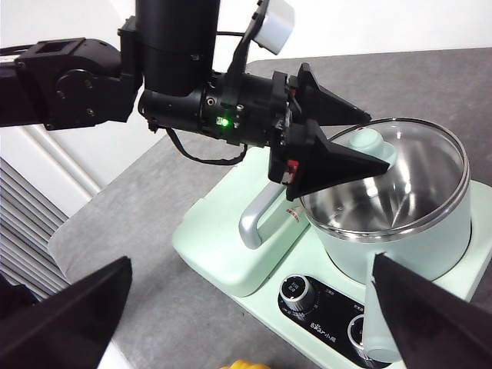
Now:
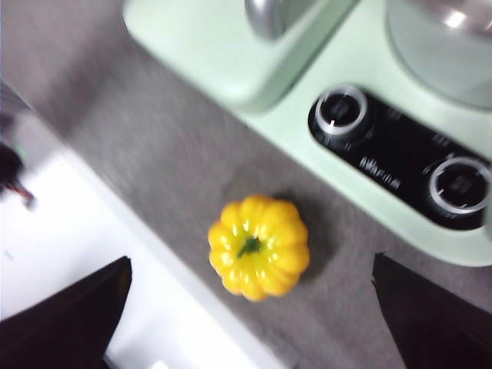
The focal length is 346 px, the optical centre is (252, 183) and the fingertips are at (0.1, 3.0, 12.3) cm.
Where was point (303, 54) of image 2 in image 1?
[274, 257]
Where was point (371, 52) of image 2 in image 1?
[315, 256]
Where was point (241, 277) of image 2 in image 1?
out of view
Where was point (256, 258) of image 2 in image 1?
out of view
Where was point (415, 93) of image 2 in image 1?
[341, 279]
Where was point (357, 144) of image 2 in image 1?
[308, 313]
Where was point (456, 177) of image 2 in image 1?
[361, 326]
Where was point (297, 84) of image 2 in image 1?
[272, 276]
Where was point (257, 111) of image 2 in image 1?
[246, 294]
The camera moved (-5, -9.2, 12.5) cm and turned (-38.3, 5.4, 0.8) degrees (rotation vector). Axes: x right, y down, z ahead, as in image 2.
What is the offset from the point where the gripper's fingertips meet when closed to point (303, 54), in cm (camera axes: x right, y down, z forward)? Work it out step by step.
In image 1: (274, 257)
Lens distortion: small
Corrected for the turn = (274, 257) rotated by (38.3, -5.4, -0.8) degrees = (240, 12)
Disparity in x = 240 − 303 = -63 px
Pixels from centre = 240 − 252 = -12 px
Depth = (focal length × move right − pixels from centre × move ahead) / disparity = (346 × (-5) − (-12) × 12.5) / (-63) = (-1730 − (-150)) / (-63) = -1580 / (-63) = 25.1 cm
Right of the camera = (x − centre x) × depth / focal length = (303 − 252) × 25.1 / 346 = 3.7 cm
Down from the camera = (y − centre y) × depth / focal length = (54 − 183) × 25.1 / 346 = -9.4 cm
From the fingertips = (right, down, depth) − fingertips = (3.7, -9.4, 25.1) − (0.1, 3.0, 12.3) = (3.6, -12.4, 12.8) cm
Would closing now pinch that exact spot? no
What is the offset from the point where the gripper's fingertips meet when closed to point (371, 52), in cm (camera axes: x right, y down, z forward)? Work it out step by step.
In image 1: (315, 256)
Lens distortion: small
Corrected for the turn = (315, 256) rotated by (38.3, -5.4, -0.8) degrees = (284, 11)
Disparity in x = 284 − 371 = -87 px
Pixels from centre = 284 − 252 = 32 px
Depth = (focal length × move right − pixels from centre × move ahead) / disparity = (346 × (-5) − 32 × 12.5) / (-87) = (-1730 − 400) / (-87) = -2130 / (-87) = 24.5 cm
Right of the camera = (x − centre x) × depth / focal length = (371 − 252) × 24.5 / 346 = 8.4 cm
Down from the camera = (y − centre y) × depth / focal length = (52 − 183) × 24.5 / 346 = -9.3 cm
From the fingertips = (right, down, depth) − fingertips = (8.4, -9.3, 24.5) − (0.1, 3.0, 12.3) = (8.3, -12.3, 12.2) cm
Would closing now pinch that exact spot? no
